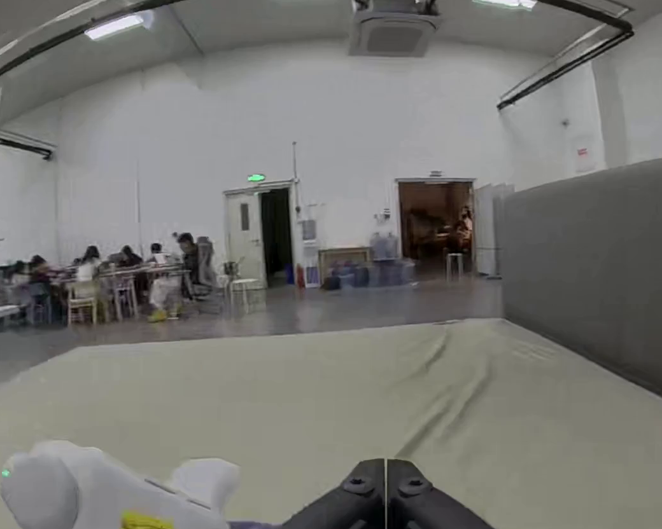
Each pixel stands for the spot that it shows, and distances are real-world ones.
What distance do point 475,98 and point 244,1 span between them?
496.6 cm

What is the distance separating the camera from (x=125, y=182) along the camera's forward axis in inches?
280.58

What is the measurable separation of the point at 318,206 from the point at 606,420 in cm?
681.4

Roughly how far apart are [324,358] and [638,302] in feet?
2.865

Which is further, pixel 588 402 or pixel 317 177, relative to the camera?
pixel 317 177

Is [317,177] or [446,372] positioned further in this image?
[317,177]

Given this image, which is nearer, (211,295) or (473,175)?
(211,295)

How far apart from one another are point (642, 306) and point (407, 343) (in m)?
0.729

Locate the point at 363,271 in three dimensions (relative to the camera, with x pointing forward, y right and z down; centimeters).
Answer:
(654.2, 59.1, 11.8)

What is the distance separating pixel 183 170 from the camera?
7119 mm

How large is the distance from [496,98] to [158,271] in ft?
23.805

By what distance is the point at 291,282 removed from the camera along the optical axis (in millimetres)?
7518

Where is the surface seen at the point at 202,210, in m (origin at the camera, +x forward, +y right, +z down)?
(7.159, -2.648, -1.126)

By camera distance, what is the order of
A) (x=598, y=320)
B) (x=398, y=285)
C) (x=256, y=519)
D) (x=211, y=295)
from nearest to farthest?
1. (x=256, y=519)
2. (x=598, y=320)
3. (x=211, y=295)
4. (x=398, y=285)

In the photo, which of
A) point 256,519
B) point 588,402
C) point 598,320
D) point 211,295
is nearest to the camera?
point 256,519

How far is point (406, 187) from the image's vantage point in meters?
7.323

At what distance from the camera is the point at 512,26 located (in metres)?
5.731

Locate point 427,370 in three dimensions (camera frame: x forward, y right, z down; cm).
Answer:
(88.3, 24.7, 27.4)

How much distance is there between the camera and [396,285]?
6438 mm

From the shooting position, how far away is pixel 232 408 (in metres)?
0.763

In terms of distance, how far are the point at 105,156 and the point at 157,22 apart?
3.398 metres

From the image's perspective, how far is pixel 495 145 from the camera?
6.890 meters

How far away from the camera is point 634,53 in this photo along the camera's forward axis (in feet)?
15.592
